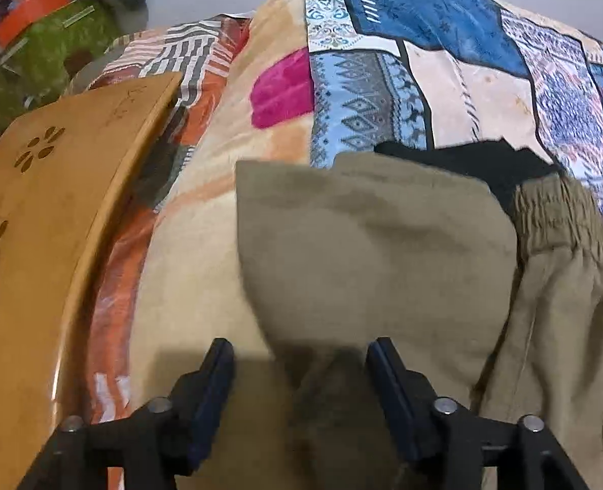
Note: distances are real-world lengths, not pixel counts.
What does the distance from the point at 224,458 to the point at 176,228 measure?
0.406 ft

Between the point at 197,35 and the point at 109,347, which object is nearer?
the point at 109,347

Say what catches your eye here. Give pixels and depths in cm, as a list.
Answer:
- beige-orange blanket [209, 183]: 18.8 cm

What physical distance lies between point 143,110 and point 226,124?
11.4cm

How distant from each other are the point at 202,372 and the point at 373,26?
12.19 inches

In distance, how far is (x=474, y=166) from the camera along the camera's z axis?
0.612 ft

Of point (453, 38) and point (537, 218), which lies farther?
point (453, 38)

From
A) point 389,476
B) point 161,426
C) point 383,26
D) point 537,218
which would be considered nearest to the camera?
point 161,426

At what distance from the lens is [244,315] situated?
131mm

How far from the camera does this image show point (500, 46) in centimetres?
24.7

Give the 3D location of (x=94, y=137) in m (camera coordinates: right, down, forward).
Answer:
(-0.207, -0.112, 0.250)

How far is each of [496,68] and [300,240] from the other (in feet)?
1.001

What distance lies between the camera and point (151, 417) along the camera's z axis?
0.208 feet

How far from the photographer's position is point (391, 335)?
108 millimetres

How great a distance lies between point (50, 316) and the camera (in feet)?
0.504

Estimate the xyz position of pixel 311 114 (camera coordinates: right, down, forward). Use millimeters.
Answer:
(6, -87, 196)

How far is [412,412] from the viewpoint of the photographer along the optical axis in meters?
0.070

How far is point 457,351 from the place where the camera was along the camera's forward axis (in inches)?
4.19
